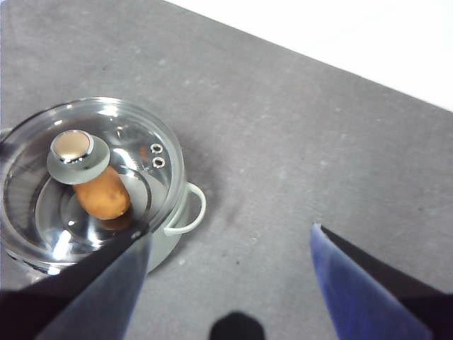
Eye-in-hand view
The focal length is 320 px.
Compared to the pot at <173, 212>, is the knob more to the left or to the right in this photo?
left
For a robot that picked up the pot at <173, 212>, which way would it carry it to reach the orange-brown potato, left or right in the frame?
left
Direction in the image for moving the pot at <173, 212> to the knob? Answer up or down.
up
